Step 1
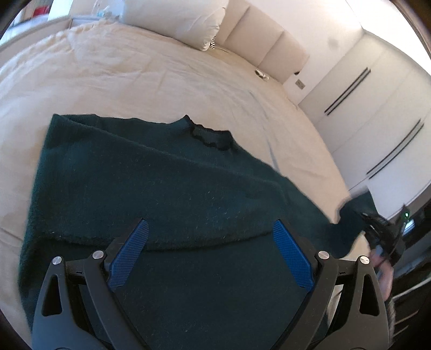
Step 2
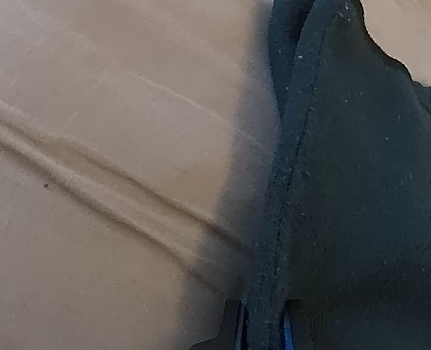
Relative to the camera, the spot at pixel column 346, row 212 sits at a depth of 15 cm.
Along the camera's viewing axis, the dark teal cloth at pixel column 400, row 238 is 16 cm out.
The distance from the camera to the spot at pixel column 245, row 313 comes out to 11 cm.
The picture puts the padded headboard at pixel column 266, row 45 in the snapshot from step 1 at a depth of 143 cm.
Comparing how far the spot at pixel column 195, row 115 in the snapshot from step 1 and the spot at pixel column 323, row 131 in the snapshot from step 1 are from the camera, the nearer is the spot at pixel column 195, row 115 in the snapshot from step 1.
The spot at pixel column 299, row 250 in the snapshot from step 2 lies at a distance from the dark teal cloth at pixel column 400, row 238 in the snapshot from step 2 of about 6 cm.
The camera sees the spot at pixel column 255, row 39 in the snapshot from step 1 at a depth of 136 cm.
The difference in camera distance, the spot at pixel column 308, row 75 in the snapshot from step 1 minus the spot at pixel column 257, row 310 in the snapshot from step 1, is 181 cm.
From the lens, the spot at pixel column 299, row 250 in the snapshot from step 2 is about 13 cm away.
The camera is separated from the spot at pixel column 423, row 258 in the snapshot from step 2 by 17 cm.
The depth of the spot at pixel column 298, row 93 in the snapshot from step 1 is 226 cm.
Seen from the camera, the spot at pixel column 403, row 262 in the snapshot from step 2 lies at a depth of 16 cm.
